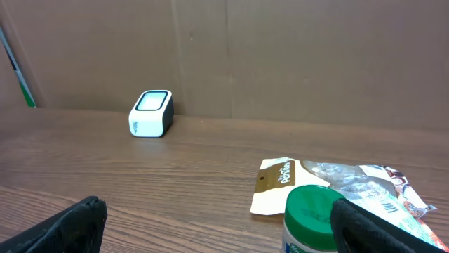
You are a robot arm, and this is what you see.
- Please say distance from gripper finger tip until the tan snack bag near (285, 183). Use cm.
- 26.3 cm
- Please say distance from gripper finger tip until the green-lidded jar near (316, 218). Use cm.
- 15.7 cm
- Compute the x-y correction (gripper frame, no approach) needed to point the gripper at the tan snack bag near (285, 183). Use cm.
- right: 9.1 cm and down: 14.6 cm
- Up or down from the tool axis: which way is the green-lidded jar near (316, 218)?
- down
